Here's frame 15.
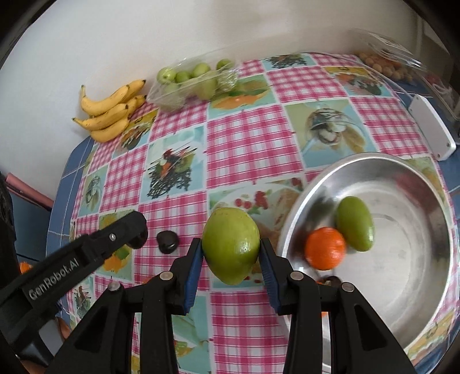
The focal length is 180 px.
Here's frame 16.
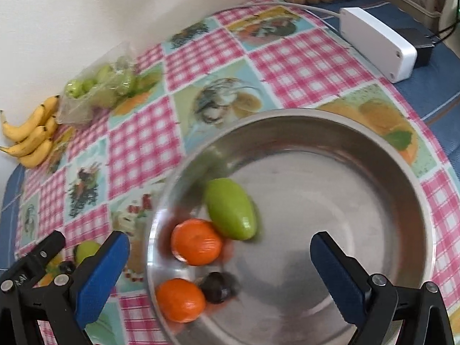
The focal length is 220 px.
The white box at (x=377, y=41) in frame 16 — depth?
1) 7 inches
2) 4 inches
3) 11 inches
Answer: 1
